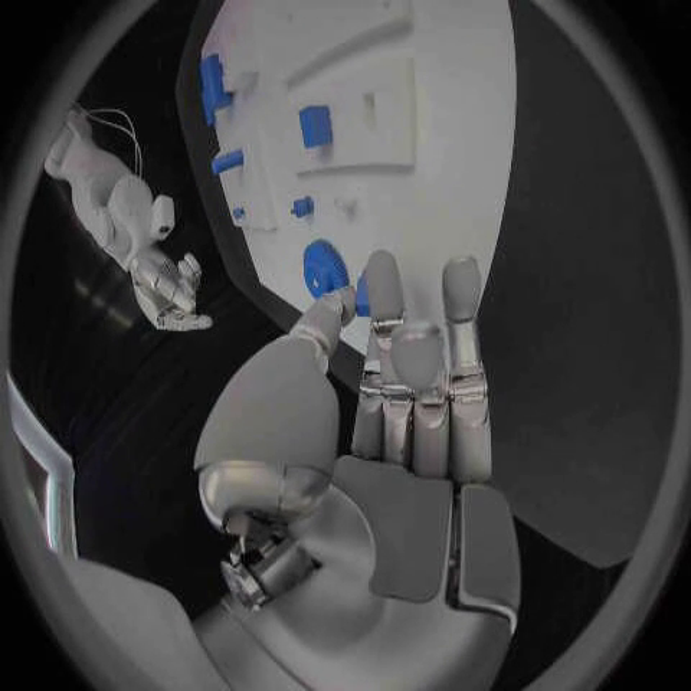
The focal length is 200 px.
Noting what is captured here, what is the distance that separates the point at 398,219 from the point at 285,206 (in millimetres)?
136

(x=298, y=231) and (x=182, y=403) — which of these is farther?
(x=182, y=403)

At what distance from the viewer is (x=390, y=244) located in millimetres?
145

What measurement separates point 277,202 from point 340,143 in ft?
0.396

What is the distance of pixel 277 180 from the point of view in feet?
0.587

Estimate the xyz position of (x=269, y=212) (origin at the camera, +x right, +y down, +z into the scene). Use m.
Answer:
(-0.096, -0.131, 0.208)

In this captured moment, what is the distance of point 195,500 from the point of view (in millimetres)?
506

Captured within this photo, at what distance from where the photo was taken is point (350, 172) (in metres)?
0.129

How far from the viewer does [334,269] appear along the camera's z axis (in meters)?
0.177

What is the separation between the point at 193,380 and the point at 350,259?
3.317ft

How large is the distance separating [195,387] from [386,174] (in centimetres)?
104.3

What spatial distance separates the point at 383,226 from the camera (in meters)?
0.140

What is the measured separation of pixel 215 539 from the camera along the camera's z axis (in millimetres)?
441

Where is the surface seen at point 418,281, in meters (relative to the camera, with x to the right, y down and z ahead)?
(0.054, -0.041, 0.147)

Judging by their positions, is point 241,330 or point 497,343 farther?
point 241,330

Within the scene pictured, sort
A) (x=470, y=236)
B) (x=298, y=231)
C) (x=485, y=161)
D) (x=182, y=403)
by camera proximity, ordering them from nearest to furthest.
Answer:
(x=485, y=161) < (x=470, y=236) < (x=298, y=231) < (x=182, y=403)

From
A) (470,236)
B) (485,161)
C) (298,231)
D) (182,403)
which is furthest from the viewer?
(182,403)

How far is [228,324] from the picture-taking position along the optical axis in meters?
0.984

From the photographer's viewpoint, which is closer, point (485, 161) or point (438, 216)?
point (485, 161)

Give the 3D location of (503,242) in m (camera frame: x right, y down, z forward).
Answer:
(0.096, -0.052, 0.094)

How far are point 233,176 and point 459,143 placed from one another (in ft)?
0.877

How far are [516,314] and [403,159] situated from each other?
0.362 ft

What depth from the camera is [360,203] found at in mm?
141
